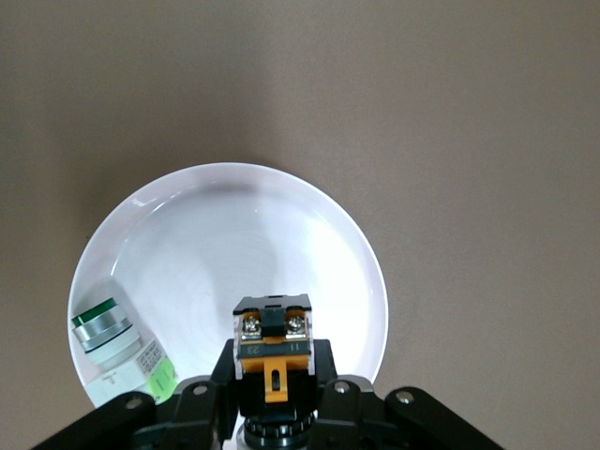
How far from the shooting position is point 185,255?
0.222m

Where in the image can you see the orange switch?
[272, 352]

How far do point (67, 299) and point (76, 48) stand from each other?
0.151m

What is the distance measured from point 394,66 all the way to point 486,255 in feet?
0.447

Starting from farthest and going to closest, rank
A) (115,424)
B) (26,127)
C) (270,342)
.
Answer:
(26,127)
(270,342)
(115,424)

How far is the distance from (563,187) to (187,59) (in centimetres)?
25.5

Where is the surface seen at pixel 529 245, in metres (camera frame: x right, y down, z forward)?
(0.152, 0.012, 0.240)

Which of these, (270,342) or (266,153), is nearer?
(270,342)

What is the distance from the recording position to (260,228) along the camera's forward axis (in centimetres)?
22.4

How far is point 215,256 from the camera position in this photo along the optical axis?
22.4cm

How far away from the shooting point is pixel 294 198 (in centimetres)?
21.9

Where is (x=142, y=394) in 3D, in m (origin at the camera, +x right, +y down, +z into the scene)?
(-0.050, 0.053, 0.113)

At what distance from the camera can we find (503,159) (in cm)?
23.5

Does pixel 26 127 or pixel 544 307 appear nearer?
pixel 26 127

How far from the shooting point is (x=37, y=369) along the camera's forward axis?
0.223 metres

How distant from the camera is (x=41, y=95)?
0.697ft

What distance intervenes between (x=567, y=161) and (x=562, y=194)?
0.072ft

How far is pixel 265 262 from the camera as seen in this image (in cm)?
22.6
